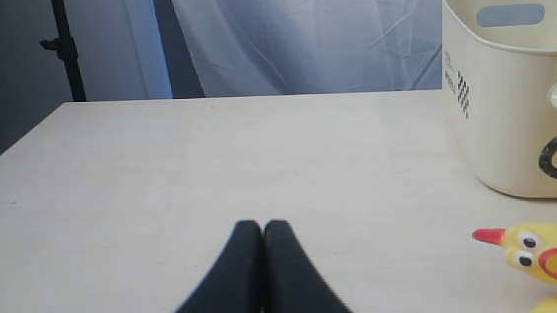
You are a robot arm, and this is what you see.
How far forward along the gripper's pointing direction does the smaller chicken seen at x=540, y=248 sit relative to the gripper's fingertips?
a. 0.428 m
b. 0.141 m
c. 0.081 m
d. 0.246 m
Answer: b. 0.141 m
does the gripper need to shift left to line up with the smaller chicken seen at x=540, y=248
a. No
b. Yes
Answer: a. No
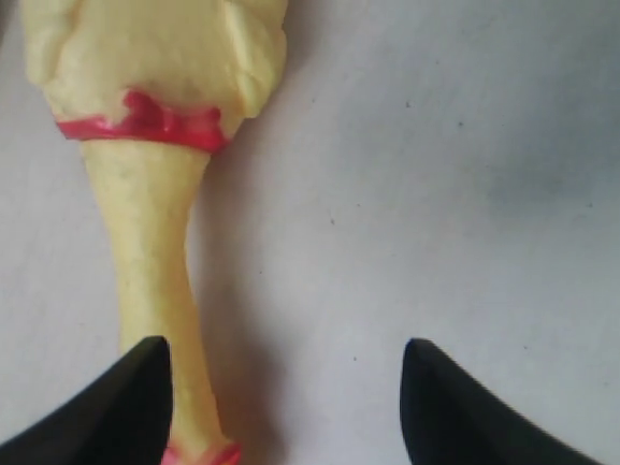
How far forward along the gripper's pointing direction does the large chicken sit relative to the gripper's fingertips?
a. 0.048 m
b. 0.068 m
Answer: a. 0.048 m
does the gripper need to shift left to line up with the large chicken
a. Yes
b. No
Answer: a. Yes
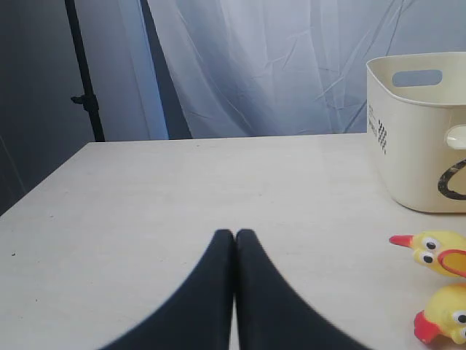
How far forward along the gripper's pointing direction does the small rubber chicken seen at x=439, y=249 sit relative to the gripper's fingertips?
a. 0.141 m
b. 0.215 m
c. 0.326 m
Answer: a. 0.141 m
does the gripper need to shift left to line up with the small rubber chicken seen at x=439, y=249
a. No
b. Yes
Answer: a. No
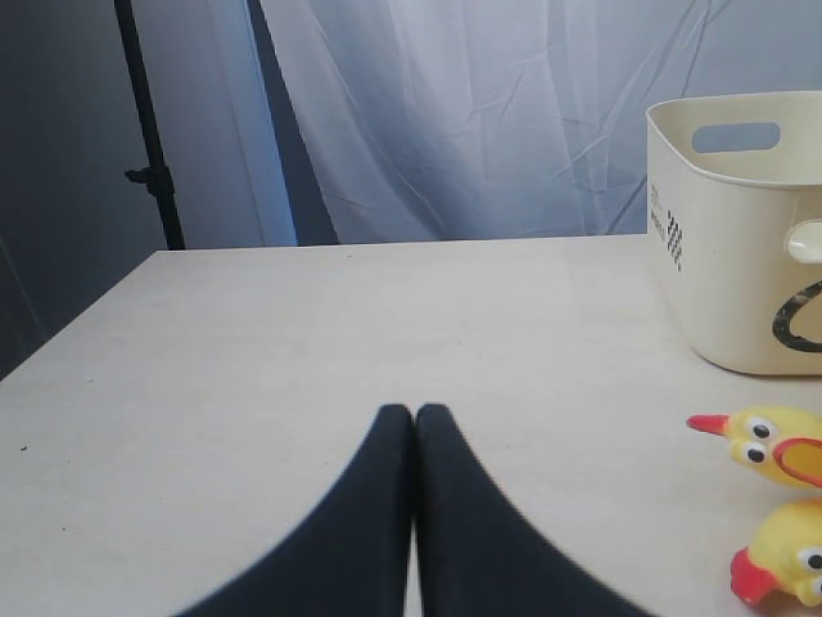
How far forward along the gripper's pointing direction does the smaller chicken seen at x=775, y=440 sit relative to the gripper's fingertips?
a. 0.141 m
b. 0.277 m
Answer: a. 0.141 m
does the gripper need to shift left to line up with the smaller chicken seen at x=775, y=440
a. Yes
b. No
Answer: b. No
